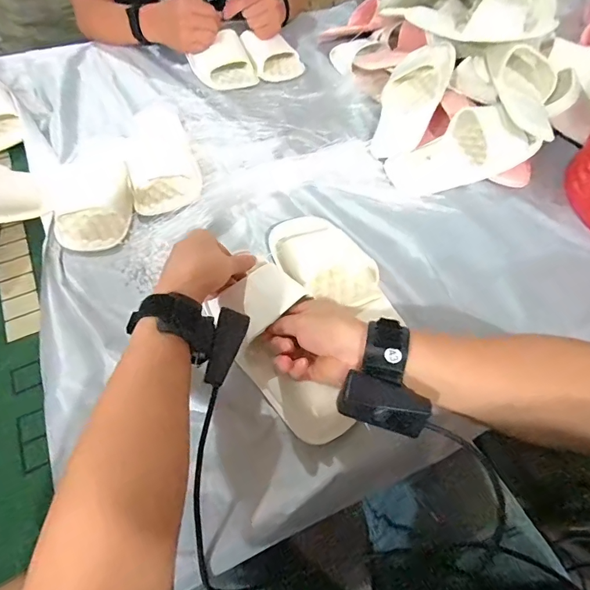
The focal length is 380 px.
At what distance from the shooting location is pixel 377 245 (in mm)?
525

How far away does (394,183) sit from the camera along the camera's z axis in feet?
1.94

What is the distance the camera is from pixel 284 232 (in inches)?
20.36

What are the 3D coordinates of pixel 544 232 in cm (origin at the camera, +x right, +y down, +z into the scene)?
(35.9, -9.0, 55.1)

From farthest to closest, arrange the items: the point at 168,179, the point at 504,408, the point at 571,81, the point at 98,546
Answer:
the point at 571,81
the point at 168,179
the point at 504,408
the point at 98,546

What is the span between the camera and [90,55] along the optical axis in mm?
764

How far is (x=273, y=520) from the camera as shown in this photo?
13.65 inches

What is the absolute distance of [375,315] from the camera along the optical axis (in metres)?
0.46

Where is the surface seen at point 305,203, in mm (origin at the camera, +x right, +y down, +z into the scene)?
(15, -135, 567)

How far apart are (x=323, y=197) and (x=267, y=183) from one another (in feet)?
0.29

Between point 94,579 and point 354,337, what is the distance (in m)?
0.23

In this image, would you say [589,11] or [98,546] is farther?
[589,11]

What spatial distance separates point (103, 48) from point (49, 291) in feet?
2.01

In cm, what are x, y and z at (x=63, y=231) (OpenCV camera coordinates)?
(-30.8, -8.5, 51.1)

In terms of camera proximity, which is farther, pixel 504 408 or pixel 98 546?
pixel 504 408

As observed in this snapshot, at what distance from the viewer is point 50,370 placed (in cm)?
40.3

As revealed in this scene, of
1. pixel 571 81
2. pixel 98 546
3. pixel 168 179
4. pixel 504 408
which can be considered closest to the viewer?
pixel 98 546

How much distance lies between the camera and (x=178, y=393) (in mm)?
305

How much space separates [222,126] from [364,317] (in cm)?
42.0

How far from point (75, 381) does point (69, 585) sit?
0.770 ft

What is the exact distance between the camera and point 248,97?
0.71 m

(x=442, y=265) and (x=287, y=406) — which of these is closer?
(x=287, y=406)

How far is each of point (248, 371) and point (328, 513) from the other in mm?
202
